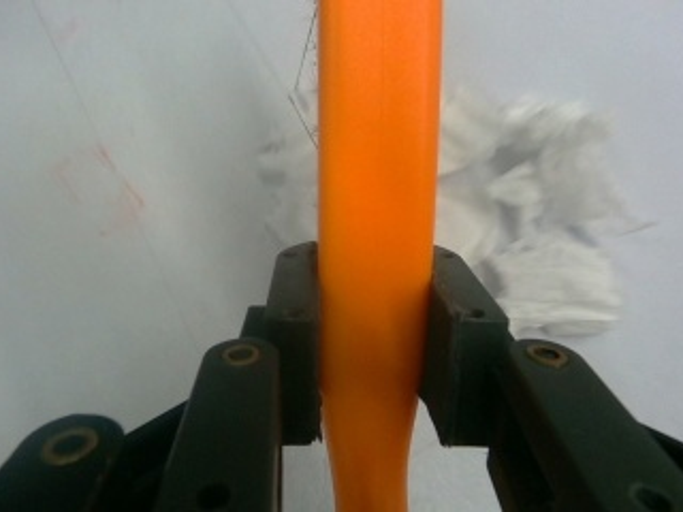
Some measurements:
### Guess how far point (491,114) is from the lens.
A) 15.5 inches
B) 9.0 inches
B) 9.0 inches

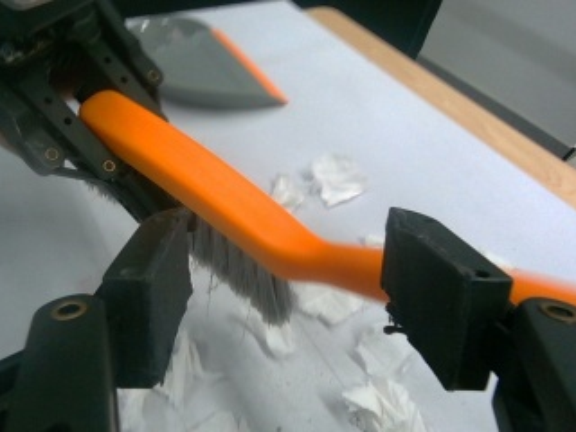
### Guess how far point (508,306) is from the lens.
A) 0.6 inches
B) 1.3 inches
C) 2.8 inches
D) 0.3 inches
C) 2.8 inches

